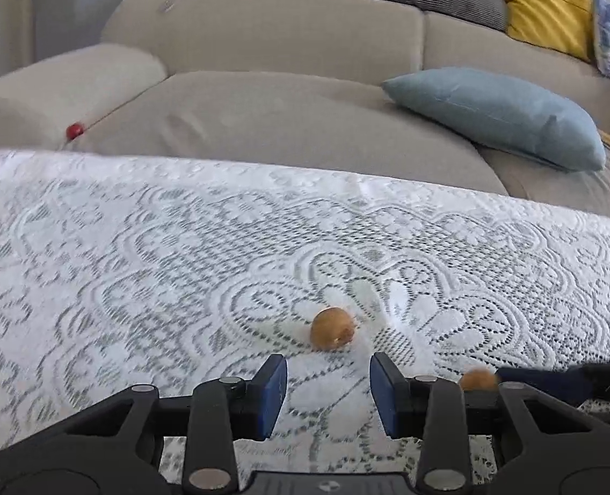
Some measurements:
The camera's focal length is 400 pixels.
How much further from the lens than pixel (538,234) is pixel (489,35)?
about 640 mm
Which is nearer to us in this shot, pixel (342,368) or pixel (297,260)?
pixel (342,368)
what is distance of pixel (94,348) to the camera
about 224 mm
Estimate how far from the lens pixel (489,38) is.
about 1059 mm
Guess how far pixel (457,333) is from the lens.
about 268 mm
